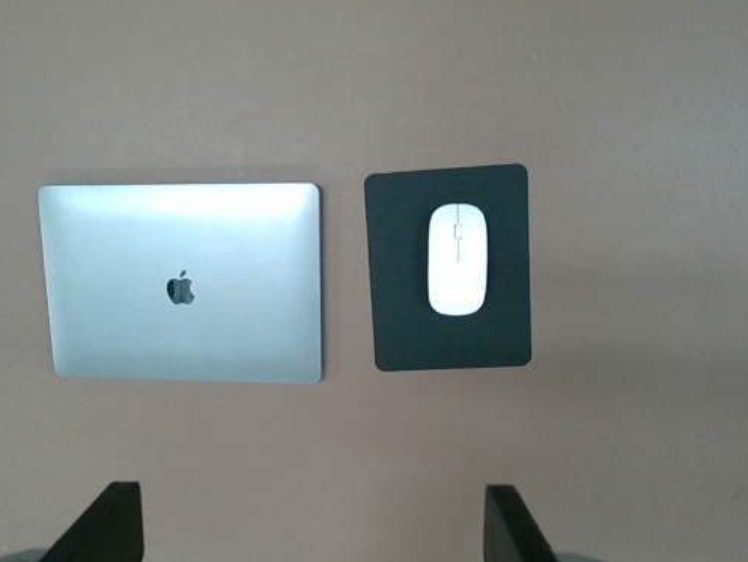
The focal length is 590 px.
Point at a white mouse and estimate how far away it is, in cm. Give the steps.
Location: (456, 226)
Edge pixels: (457, 204), (457, 315)
Apparent size = 315 − 204 = 111 px
Real size ≈ 11.3 cm
Depth = focal length × real size ÷ apparent size = 590 × 11.3 ÷ 111 = 60.1 cm
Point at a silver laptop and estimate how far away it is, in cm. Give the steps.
Location: (179, 281)
Edge pixels: (47, 283), (319, 283)
Apparent size = 319 − 47 = 272 px
Real size ≈ 30.5 cm
Depth = focal length × real size ÷ apparent size = 590 × 30.5 ÷ 272 = 66.2 cm
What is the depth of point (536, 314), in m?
0.61
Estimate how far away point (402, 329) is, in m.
0.62
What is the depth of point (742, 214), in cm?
57.4
